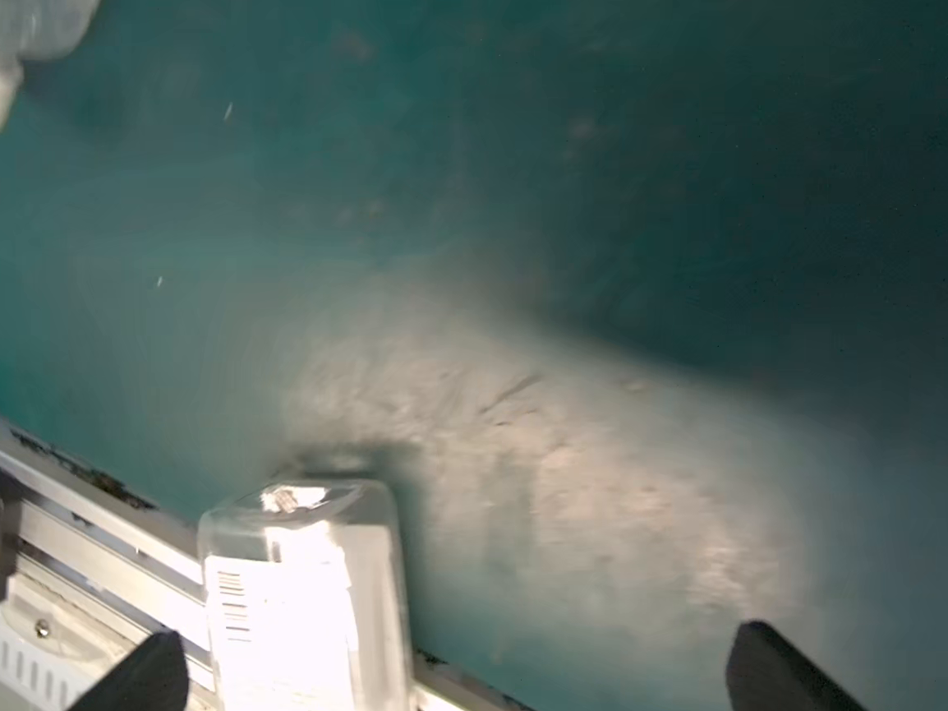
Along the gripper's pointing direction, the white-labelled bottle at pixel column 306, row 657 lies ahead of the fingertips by 5.9 centimetres.
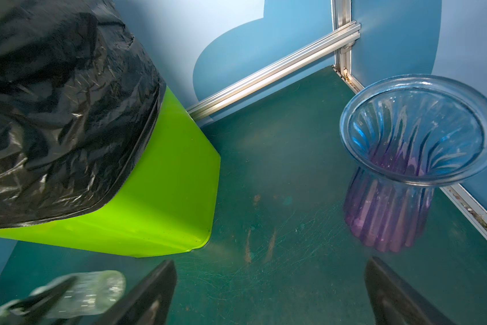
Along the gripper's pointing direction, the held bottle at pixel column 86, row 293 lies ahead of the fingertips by 14.8 centimetres.
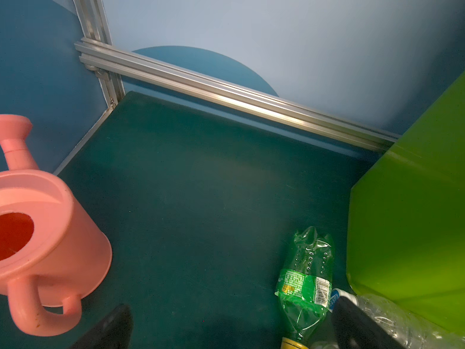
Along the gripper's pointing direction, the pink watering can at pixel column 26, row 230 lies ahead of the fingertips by 8.5 centimetres.
